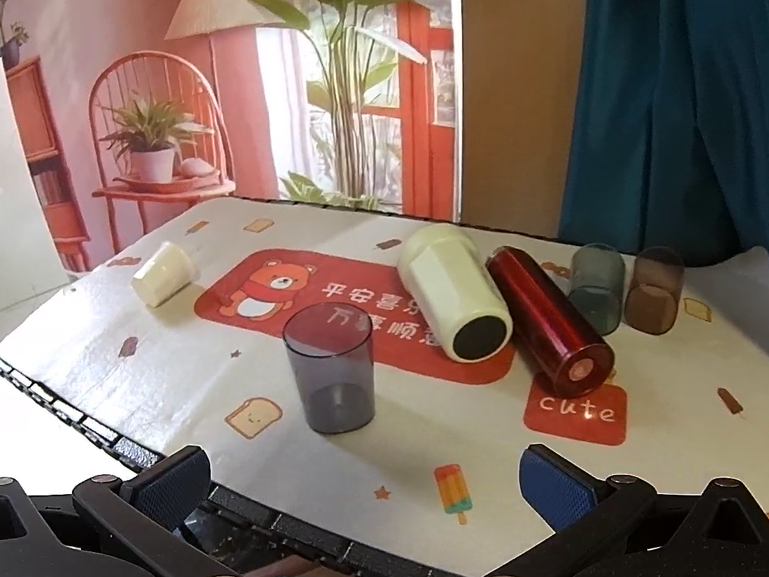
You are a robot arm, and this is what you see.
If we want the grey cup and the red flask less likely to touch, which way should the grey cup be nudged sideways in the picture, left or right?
left
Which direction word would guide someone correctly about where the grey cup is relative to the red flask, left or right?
left
